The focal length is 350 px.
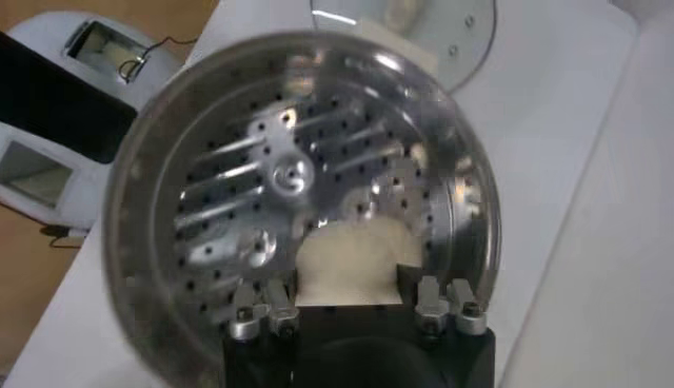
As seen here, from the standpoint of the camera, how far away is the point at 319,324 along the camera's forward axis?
152 mm

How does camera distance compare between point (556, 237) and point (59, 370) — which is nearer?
point (59, 370)

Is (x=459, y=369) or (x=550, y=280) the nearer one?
(x=459, y=369)

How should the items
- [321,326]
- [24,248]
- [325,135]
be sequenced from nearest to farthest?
[321,326], [325,135], [24,248]

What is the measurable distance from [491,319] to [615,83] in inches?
16.10

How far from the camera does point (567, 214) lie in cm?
50.7

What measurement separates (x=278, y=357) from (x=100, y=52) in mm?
1226

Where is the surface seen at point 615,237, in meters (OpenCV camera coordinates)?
(0.404, 0.055, 0.501)

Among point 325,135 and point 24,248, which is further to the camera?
point 24,248

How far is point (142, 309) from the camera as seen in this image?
0.257 m

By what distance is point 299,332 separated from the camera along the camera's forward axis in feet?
0.484

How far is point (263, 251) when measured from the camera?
31.8 cm

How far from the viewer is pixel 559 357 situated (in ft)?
1.591

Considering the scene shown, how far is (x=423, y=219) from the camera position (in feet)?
1.105

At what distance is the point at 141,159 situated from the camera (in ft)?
0.856

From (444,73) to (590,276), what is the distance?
361 millimetres

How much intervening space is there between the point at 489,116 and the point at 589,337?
349 mm

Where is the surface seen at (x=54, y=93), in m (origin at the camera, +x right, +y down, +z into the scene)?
(-0.628, -0.235, 0.757)

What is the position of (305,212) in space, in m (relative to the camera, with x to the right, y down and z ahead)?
(-0.031, 0.011, 0.324)

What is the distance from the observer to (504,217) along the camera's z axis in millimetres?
504

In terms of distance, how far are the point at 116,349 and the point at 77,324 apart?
0.188ft

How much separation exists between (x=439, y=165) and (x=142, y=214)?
0.264 meters

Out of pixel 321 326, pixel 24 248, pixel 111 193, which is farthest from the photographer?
pixel 24 248
